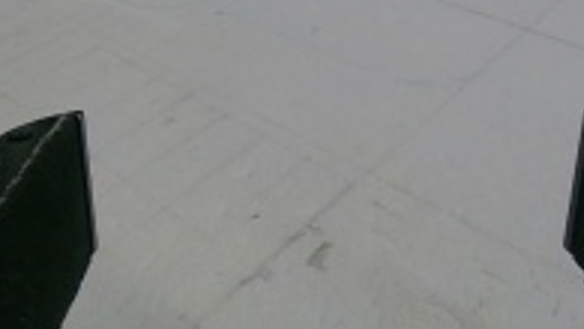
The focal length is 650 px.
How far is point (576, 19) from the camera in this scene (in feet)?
0.980

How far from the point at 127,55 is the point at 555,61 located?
18.0 centimetres

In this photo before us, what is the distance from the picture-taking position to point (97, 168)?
220 millimetres

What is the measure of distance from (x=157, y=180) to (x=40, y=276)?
0.438 feet

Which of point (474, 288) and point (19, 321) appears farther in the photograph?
point (474, 288)

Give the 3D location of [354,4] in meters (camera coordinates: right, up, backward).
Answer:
(0.030, 0.077, -0.310)

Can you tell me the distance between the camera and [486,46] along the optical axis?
281mm

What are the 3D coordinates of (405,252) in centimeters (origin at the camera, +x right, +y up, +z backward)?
(3.3, -2.5, -19.3)

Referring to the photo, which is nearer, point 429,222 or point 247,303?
point 247,303

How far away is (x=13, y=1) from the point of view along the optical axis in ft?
1.037

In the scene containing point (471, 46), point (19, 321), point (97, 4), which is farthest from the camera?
point (97, 4)

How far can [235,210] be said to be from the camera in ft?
0.677

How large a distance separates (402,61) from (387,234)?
0.098m

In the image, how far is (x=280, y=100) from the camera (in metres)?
0.251

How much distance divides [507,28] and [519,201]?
0.114 meters

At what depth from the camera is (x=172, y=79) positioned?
0.262 m

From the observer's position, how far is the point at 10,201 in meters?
0.076

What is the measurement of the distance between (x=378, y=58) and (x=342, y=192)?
0.084 m

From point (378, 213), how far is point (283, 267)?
0.036 meters

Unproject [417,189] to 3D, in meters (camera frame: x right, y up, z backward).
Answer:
(0.040, -0.008, -0.214)

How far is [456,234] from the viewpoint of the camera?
0.199m

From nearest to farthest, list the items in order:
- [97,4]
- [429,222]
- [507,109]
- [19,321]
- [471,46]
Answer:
[19,321] < [429,222] < [507,109] < [471,46] < [97,4]

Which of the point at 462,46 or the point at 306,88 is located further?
the point at 462,46
